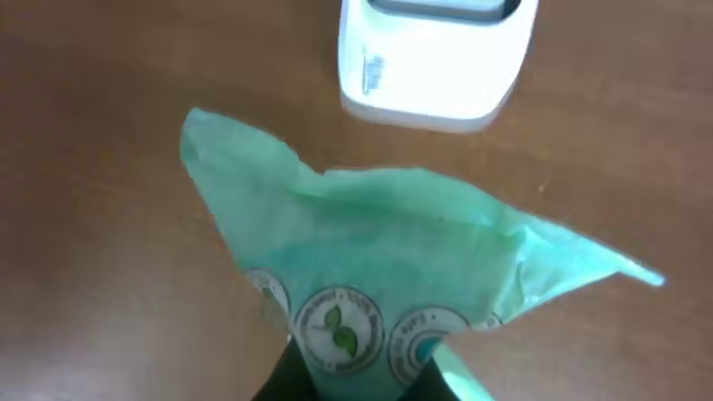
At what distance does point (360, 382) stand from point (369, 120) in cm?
18.9

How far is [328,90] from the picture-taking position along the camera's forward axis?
23.5 cm

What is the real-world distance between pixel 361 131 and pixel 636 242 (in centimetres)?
17.9

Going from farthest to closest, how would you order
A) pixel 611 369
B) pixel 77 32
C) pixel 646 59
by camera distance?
pixel 77 32 → pixel 646 59 → pixel 611 369

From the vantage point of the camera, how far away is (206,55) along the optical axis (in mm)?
242

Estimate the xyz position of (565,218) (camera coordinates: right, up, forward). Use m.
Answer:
(0.129, -0.012, 0.218)

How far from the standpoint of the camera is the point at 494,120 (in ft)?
0.745

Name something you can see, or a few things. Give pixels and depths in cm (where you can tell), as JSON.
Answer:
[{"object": "mint-green soft plastic packet", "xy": [390, 256]}, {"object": "white box-shaped barcode scanner", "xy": [435, 56], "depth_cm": 17.1}]

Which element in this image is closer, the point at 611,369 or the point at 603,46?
the point at 611,369

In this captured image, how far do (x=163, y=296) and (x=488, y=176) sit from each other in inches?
8.48

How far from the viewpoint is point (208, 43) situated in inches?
9.56

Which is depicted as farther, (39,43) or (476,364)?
(39,43)

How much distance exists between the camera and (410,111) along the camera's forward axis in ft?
0.722

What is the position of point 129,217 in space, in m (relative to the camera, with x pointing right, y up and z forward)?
(-0.144, -0.012, 0.231)

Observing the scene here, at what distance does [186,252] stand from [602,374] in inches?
10.17

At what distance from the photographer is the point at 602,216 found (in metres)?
0.217

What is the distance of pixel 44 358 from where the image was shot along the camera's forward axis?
22.3 centimetres

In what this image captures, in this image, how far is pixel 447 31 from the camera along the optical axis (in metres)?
0.167
